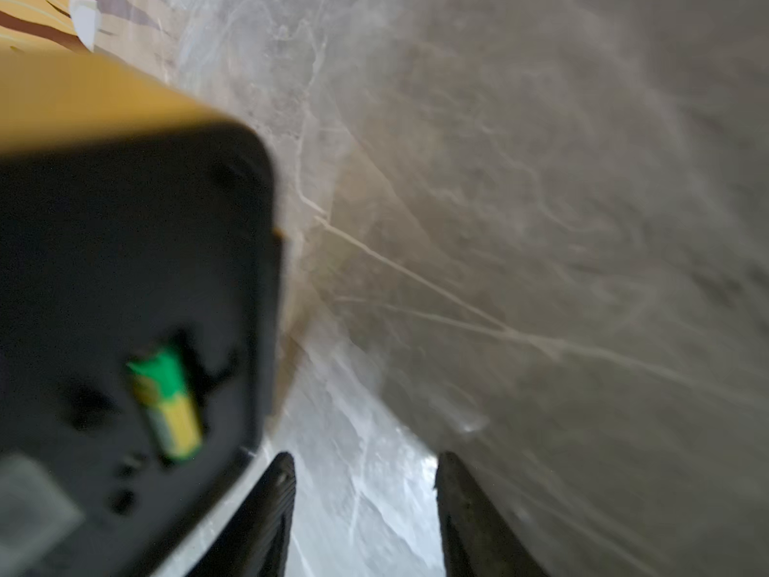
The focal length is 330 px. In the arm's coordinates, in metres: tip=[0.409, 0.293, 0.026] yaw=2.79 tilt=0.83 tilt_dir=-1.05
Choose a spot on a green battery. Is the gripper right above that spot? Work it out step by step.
Green battery: pixel (157, 373)
Going straight down, the gripper lands at: (401, 449)
Offset right in the image ~ -0.027 m
Offset up in the image ~ 0.030 m
Image right, in the arm's axes = (cos(yaw), sin(yaw)) = (cos(2.79), sin(2.79)) = (-0.939, 0.344)
Image up, in the arm's axes = (-sin(yaw), cos(yaw)) = (-0.344, -0.939)
Move = offset right * image right + offset up * image up = -0.027 * (-0.939, 0.344) + 0.030 * (-0.344, -0.939) = (0.015, -0.037) m
Target = tip + move = (0.409, 0.293) + (0.015, -0.037) = (0.424, 0.256) m
Length of the move = sqrt(0.015**2 + (-0.037)**2) = 0.040 m
Lined up (within 0.02 m)? 0.040 >= 0.02, so no
